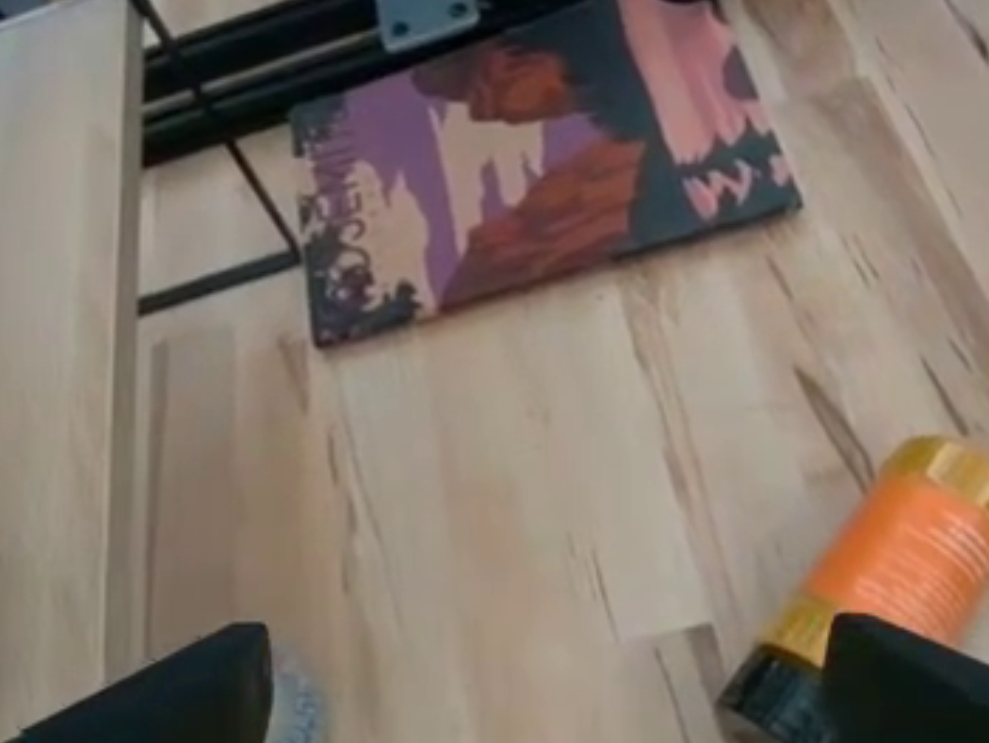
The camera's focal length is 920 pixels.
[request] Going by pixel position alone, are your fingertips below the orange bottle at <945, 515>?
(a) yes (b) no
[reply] (a) yes
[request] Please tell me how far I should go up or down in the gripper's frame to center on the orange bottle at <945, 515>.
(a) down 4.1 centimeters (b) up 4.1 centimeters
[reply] (a) down 4.1 centimeters
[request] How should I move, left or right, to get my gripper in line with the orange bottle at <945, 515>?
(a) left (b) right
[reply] (b) right
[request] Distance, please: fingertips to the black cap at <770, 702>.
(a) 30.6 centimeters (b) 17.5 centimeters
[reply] (b) 17.5 centimeters
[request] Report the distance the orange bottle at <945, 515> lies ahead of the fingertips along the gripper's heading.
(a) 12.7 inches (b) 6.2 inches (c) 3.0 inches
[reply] (b) 6.2 inches
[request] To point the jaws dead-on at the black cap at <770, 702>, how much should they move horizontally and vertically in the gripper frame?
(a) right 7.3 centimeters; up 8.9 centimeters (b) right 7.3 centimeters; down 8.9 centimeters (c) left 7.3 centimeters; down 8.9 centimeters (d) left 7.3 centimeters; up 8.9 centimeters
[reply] (b) right 7.3 centimeters; down 8.9 centimeters
